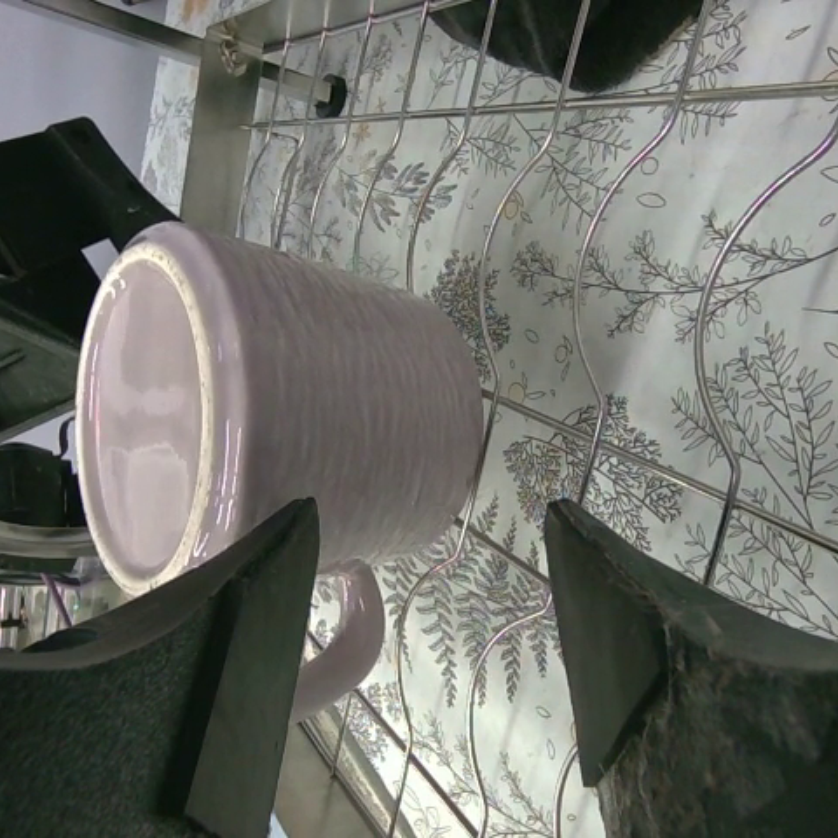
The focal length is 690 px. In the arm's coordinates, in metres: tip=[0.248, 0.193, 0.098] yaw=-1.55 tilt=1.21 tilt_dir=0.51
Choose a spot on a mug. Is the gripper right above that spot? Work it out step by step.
Mug: pixel (252, 379)
Where the gripper would land: (674, 506)
Gap right in the image ≈ -0.016 m
Gap up in the image ≈ 0.027 m
Image right, in the arm's axes = (cos(yaw), sin(yaw)) = (cos(-1.55), sin(-1.55)) = (0.021, -1.000)
Image up, in the arm's axes = (-sin(yaw), cos(yaw)) = (1.000, 0.021)
Move = gap right · image right + gap up · image up = -0.016 · (0.021, -1.000) + 0.027 · (1.000, 0.021) = (0.027, 0.017) m
New position = tip + move = (0.248, 0.193) + (0.027, 0.017) = (0.275, 0.210) m
Length of the move = √(0.027² + 0.017²) = 0.032 m
Lined up (within 0.02 m)? 0.032 ≥ 0.02, so no
